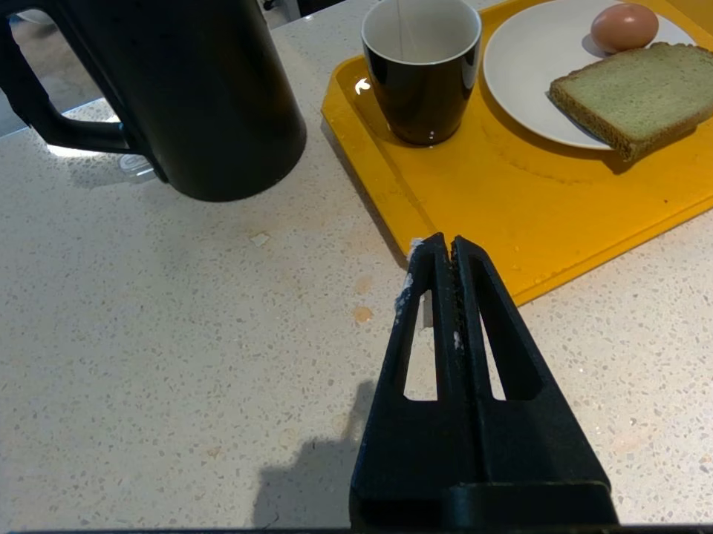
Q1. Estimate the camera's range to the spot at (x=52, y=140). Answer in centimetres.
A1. 39.1

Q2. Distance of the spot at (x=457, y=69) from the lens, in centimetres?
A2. 35.5

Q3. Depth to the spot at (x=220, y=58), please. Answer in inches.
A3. 13.1

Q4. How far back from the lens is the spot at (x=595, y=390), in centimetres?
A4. 31.1

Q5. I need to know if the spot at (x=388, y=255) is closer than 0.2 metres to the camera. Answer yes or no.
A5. No.

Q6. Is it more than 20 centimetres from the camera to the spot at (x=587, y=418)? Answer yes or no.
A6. Yes.

